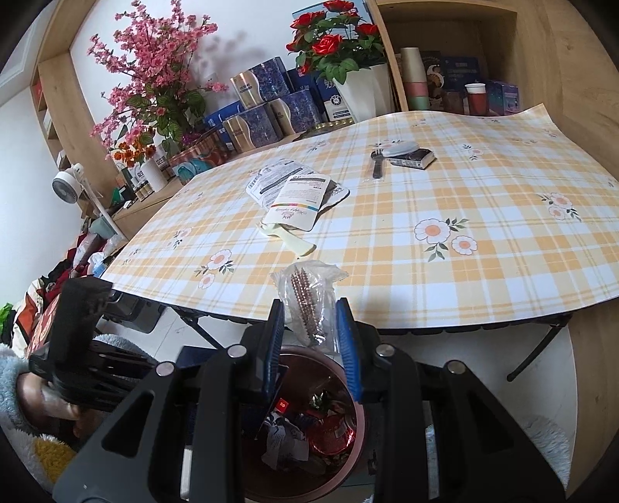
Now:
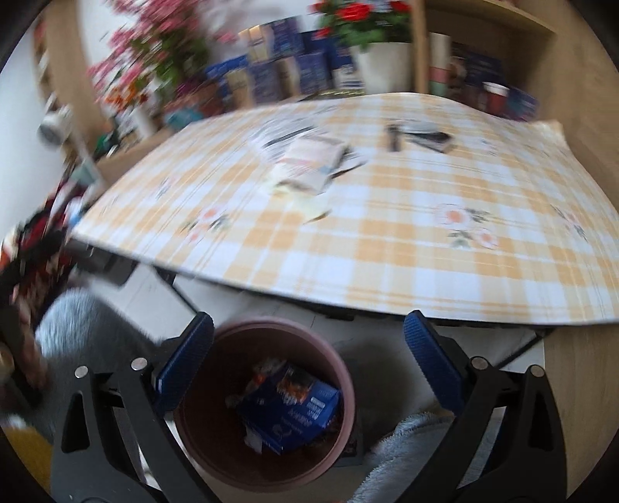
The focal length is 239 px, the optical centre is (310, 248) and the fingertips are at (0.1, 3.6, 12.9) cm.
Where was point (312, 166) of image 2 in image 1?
[299, 207]
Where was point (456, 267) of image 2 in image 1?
[432, 278]
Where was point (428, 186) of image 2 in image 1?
[407, 206]
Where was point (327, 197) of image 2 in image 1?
[315, 233]
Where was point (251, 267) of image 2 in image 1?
[252, 303]
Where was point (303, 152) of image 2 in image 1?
[292, 195]
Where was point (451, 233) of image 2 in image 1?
[428, 247]
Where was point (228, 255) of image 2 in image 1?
[234, 294]
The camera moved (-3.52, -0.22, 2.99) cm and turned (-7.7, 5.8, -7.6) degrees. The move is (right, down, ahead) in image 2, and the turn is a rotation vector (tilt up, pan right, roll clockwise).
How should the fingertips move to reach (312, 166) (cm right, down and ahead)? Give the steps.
Same point in image 1: (299, 207)
Lens distortion: small
Without the rotation = (299, 207) rotated by (7.7, -5.8, 7.6) degrees = (282, 170)
Parallax in x = 282 - 312 = -30 px
Pixels from centre = 282 - 310 = -28 px
Depth = (focal length * move right - pixels from centre * move ahead) / parallax = (239 * (-3.52) - (-28) * 2.99) / (-30) = (-841.28 - (-83.72)) / (-30) = -757.56 / (-30) = 25.3 cm
Right of the camera ~ 0.2 cm
Down from the camera ~ -9.0 cm
From the fingertips = (right, down, depth) - fingertips = (0.2, -9.0, 25.3) - (0.1, 3.6, 12.9) = (0.1, -12.6, 12.4) cm
Is that point where the fingertips would close? no
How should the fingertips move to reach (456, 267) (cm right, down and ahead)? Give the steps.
Same point in image 1: (432, 278)
Lens distortion: too large to triangulate
Estimated depth ~ 16.5 cm
Right of the camera ~ 11.7 cm
Down from the camera ~ 1.5 cm
From the fingertips = (right, down, depth) - fingertips = (11.7, 1.5, 16.5) - (0.1, 3.6, 12.9) = (11.6, -2.1, 3.6) cm
Is that point where the fingertips would close? no
